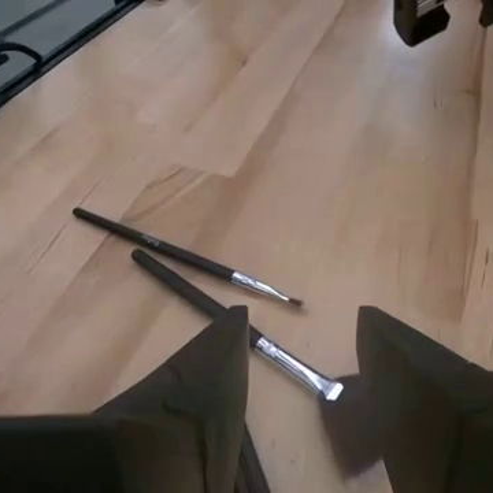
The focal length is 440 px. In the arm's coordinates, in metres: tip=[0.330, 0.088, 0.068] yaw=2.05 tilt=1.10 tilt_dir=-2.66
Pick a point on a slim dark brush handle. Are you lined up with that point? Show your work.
Slim dark brush handle: pixel (123, 232)
Going straight down, the gripper lands at: (292, 441)
Offset right in the image ≈ -0.086 m
Offset up in the image ≈ 0.107 m
Image right, in the arm's axes = (cos(yaw), sin(yaw)) = (cos(2.05), sin(2.05)) = (-0.461, 0.887)
Image up, in the arm's axes = (-sin(yaw), cos(yaw)) = (-0.887, -0.461)
Move = offset right · image right + offset up · image up = -0.086 · (-0.461, 0.887) + 0.107 · (-0.887, -0.461) = (-0.055, -0.126) m
New position = tip + move = (0.330, 0.088) + (-0.055, -0.126) = (0.275, -0.038) m
Distance to move = √((-0.055)² + (-0.126)²) = 0.137 m
Lined up (within 0.02 m)? 0.137 ≥ 0.02, so no
